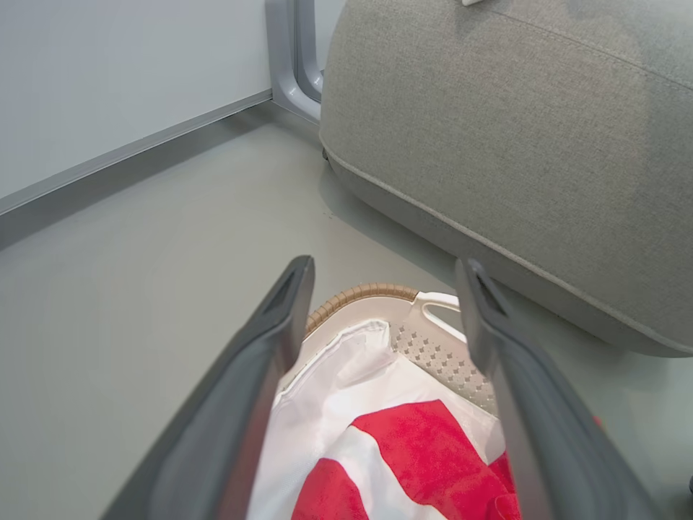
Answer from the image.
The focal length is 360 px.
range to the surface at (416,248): 19.8 in.
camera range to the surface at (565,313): 14.5 in.
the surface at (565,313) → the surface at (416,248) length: 8.2 in.
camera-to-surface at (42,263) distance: 16.6 in.
